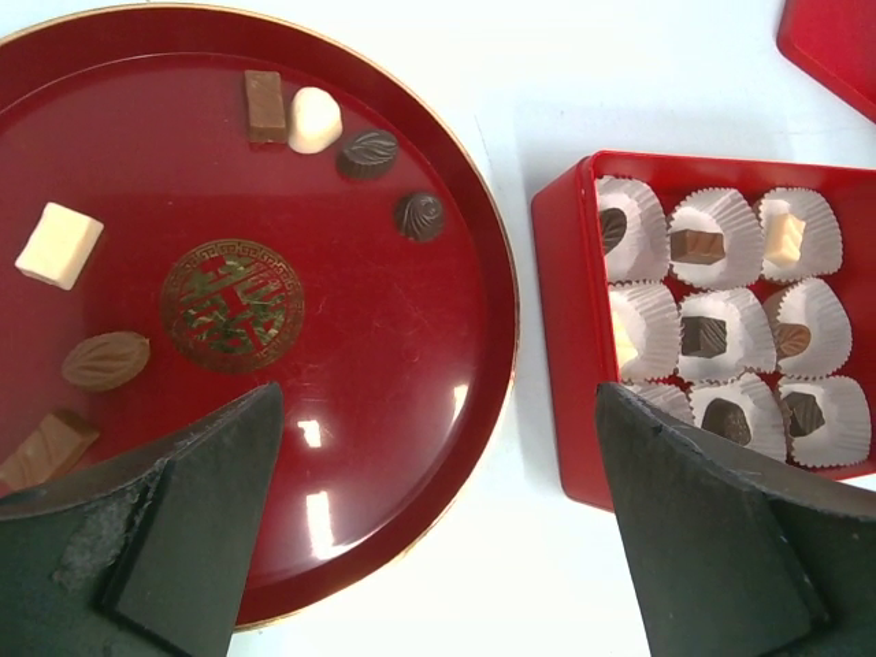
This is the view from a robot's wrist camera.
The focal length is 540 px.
Relative to the round glossy plate seen at x=411, y=356, the rectangular box seen at x=564, y=342 is, in the camera's directions, 0.089 m to the right, 0.007 m up and 0.012 m forward.
Since the gold-green patterned medallion won't move, the round glossy plate seen at x=411, y=356 must go to the left in the image to meet it.
In this photo, the way the crinkled paper cups must go, left or right, to reach the round glossy plate seen at x=411, y=356 is left.
Vertical direction of the crinkled paper cups from the rectangular box seen at x=564, y=342 in the frame: up
